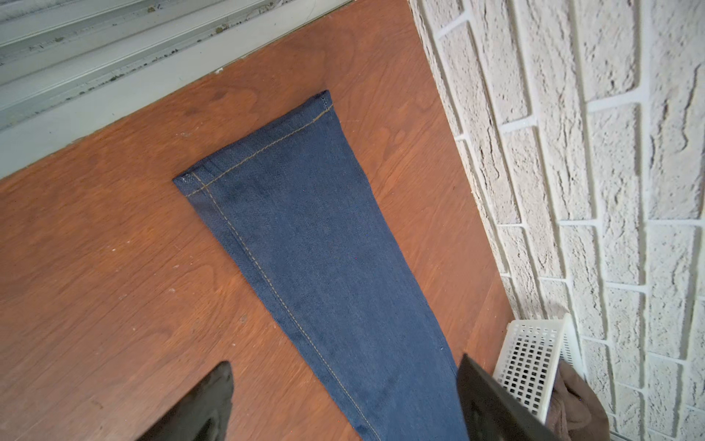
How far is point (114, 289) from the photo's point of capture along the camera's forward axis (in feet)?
0.532

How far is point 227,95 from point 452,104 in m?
0.331

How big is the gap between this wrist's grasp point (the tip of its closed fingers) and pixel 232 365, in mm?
159

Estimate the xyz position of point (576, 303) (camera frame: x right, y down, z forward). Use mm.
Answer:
(462, 137, 493)

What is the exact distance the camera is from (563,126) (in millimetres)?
323

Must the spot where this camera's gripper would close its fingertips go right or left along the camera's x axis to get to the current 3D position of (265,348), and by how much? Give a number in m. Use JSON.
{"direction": "left", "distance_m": 0.073}

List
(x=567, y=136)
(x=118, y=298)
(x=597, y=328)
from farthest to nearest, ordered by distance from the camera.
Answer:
(x=597, y=328), (x=567, y=136), (x=118, y=298)

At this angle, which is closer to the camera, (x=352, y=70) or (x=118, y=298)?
(x=118, y=298)

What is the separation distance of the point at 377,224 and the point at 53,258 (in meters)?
0.266

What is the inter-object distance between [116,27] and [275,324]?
0.265m

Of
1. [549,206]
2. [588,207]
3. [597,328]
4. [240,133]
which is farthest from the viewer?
[597,328]

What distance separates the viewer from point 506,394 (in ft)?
0.240

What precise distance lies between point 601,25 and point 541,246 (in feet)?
1.051

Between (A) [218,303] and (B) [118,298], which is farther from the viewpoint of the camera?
(A) [218,303]

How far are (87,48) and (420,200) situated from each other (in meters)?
0.362

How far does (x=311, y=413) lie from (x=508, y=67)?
451 millimetres

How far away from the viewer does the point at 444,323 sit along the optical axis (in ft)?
1.353

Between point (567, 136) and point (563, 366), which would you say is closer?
point (567, 136)

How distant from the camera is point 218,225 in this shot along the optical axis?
0.643 feet

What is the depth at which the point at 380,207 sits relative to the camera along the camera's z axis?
0.313m

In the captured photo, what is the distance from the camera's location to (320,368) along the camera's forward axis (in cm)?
26.1

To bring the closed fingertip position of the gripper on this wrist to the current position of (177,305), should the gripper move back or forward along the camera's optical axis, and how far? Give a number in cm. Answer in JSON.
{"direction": "forward", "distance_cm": 9.0}

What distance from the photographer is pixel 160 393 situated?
0.178 meters

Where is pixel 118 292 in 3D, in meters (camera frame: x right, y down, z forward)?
(-0.151, 0.039, 0.163)

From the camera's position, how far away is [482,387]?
7.6 centimetres

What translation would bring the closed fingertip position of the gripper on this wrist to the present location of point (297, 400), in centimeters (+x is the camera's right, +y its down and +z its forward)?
(-4.7, 10.9, 15.4)

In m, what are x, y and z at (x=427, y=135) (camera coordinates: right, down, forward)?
(0.122, -0.132, 0.370)
